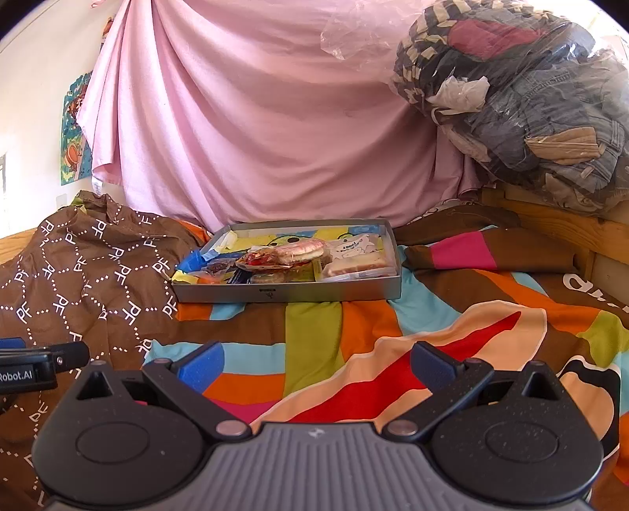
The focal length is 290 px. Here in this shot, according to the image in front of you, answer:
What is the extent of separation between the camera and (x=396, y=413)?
9.28 inches

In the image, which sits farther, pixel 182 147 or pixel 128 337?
pixel 182 147

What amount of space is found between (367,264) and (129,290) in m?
0.366

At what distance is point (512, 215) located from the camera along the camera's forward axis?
17.34 inches

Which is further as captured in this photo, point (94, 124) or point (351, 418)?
point (94, 124)

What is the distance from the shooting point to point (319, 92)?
570 mm

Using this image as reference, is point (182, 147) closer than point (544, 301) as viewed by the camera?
No

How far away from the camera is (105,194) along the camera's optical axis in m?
0.508

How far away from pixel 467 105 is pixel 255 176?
451mm

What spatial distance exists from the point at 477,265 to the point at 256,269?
0.324 metres

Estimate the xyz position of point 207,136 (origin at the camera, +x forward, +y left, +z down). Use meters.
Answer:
(0.586, 0.256, -0.315)

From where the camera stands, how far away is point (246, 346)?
0.351 meters

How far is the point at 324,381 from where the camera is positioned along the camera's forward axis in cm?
31.6

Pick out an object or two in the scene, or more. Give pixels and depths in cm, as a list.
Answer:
- bed (314,326): 36.8 cm
- grey tray (286,293): 39.9 cm

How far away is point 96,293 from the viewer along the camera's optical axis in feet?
1.174

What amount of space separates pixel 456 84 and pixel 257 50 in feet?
1.591

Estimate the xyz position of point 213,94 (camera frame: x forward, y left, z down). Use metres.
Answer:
(0.557, 0.245, -0.417)

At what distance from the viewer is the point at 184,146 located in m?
0.581
